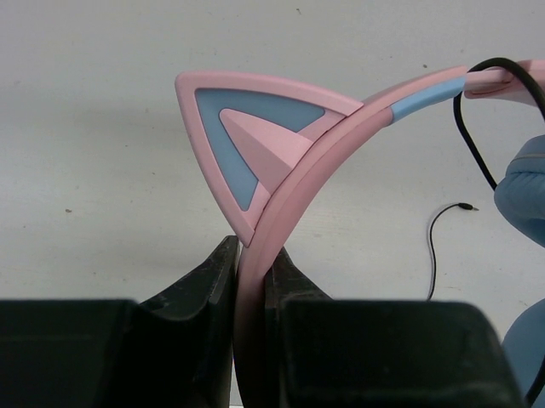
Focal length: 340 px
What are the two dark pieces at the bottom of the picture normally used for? Gripping and holding objects
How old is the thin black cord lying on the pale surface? I can't tell the cord's age from a photo.
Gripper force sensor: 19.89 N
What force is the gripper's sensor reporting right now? 19.89 N
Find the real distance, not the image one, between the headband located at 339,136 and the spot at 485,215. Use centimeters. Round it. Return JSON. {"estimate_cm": 49}
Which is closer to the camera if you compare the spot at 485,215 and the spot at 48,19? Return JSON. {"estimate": "spot at 48,19"}
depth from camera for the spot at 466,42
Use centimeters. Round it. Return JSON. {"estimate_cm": 52}
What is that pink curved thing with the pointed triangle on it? Cat-ear headphones
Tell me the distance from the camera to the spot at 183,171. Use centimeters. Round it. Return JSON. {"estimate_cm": 42}
